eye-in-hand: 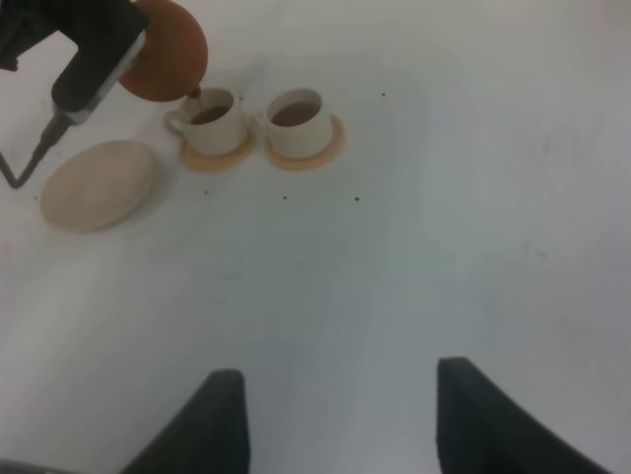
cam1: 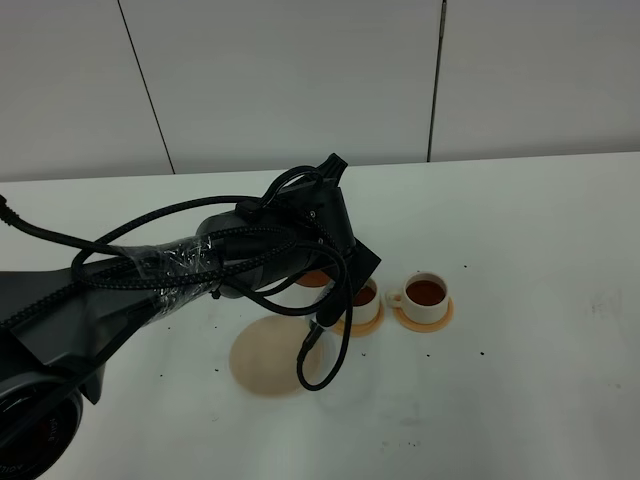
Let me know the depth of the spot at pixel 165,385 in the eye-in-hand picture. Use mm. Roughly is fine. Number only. 374
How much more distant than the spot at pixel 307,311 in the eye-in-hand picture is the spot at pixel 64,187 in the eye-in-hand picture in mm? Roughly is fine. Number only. 139
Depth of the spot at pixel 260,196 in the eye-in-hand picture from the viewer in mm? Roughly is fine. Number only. 468
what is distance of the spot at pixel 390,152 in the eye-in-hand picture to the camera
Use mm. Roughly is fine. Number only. 467
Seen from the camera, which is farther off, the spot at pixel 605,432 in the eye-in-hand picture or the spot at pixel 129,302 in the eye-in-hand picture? spot at pixel 129,302 in the eye-in-hand picture
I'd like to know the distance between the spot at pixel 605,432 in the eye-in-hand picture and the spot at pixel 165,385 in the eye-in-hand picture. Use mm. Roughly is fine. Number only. 315
